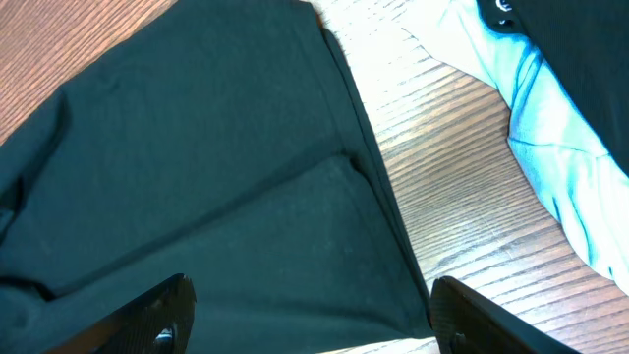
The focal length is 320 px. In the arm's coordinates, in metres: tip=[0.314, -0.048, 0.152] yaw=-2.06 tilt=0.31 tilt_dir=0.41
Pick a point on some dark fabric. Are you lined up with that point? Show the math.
Dark fabric: at (208, 111)
Spot straight below the gripper: (363, 173)
Error right in the picture ≈ -0.132 m
Error up in the picture ≈ 0.045 m
Picture right, in the arm's axes = (cos(yaw), sin(yaw)) = (cos(-2.06), sin(-2.06)) = (-0.470, -0.883)
Picture up, in the arm's axes = (-sin(yaw), cos(yaw)) = (0.883, -0.470)
Move = error right · picture right + error up · picture up = -0.132 · (-0.470, -0.883) + 0.045 · (0.883, -0.470) = (0.102, 0.095) m
Goal = tip + move = (0.314, -0.048) + (0.102, 0.095) = (0.416, 0.047) m
Length of the move = √(0.102² + 0.095²) = 0.139 m
Lined up (within 0.02 m)? 0.139 ≥ 0.02, so no
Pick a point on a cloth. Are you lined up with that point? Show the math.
Cloth: at (577, 178)
Spot straight below the gripper: (363, 173)
Error right in the picture ≈ 0.133 m
Error up in the picture ≈ 0.008 m
Picture right, in the arm's axes = (cos(yaw), sin(yaw)) = (cos(-2.06), sin(-2.06)) = (-0.470, -0.883)
Picture up, in the arm's axes = (-sin(yaw), cos(yaw)) = (0.883, -0.470)
Move = error right · picture right + error up · picture up = 0.133 · (-0.470, -0.883) + 0.008 · (0.883, -0.470) = (-0.055, -0.121) m
Goal = tip + move = (0.314, -0.048) + (-0.055, -0.121) = (0.259, -0.169) m
Length of the move = √((-0.055)² + (-0.121)²) = 0.133 m
Lined up (within 0.02 m)? 0.133 ≥ 0.02, so no
